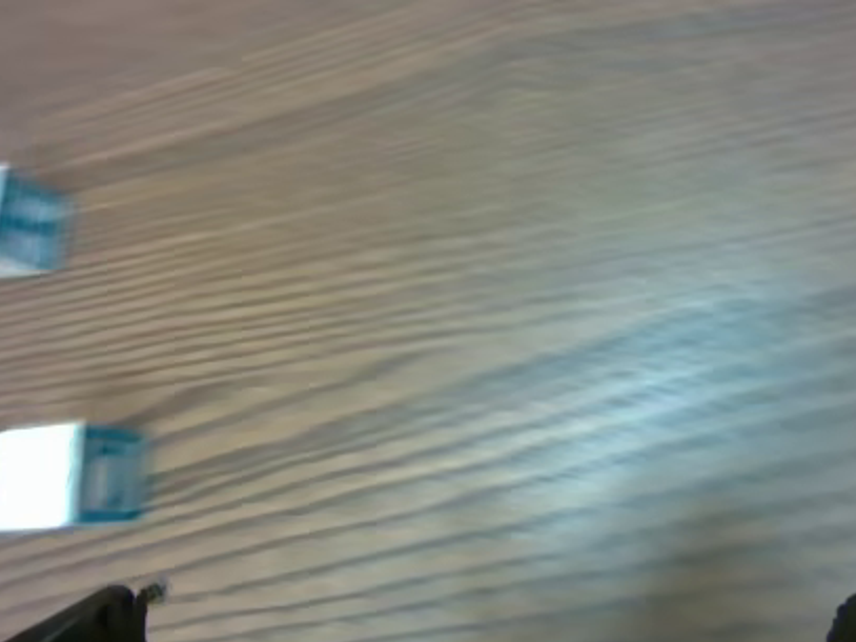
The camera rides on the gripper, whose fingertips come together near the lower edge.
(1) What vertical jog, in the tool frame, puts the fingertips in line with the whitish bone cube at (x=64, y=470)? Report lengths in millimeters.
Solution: You'd move 38 millimeters down.
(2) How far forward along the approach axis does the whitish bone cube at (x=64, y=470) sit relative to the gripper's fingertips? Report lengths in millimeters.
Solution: That'd be 98 millimeters.
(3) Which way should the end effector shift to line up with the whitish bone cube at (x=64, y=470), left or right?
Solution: Left, that's it.
